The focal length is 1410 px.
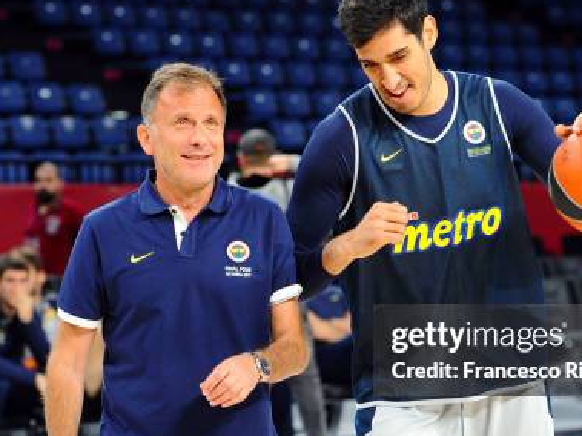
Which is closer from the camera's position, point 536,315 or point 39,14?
point 536,315

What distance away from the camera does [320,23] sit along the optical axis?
1799 cm

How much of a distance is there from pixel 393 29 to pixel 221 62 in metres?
13.0

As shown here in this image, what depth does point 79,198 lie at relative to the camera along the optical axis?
12.0 m

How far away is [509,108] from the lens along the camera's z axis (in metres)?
3.52

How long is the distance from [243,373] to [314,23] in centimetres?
1522

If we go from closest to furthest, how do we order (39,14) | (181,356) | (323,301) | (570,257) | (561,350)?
(181,356), (561,350), (323,301), (570,257), (39,14)

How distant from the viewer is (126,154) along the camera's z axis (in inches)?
546

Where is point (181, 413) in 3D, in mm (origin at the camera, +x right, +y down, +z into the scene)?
(-233, 419, 3013)

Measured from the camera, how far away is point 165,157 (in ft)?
10.1

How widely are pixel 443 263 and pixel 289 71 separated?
13.5 m

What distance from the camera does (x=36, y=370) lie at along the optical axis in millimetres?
7927

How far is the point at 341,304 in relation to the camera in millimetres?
8359

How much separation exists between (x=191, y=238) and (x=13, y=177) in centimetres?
994

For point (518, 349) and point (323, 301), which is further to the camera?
point (323, 301)

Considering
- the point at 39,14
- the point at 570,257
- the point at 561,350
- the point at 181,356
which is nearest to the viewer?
the point at 181,356

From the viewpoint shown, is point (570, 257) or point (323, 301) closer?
point (323, 301)

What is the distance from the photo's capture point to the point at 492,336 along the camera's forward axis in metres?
3.48

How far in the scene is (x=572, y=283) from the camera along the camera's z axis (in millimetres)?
11816

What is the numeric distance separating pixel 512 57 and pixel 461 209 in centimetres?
1551

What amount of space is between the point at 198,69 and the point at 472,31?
16.3 metres

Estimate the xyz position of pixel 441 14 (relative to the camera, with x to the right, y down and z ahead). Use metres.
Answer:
(2.07, -2.80, 19.50)

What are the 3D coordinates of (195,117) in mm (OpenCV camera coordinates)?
(-205, -217, 3050)
